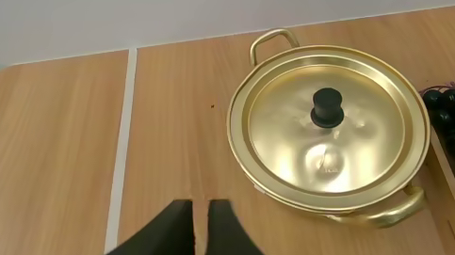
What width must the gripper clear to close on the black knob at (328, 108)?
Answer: 0.02 metres
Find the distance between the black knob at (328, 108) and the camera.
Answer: 0.29 metres
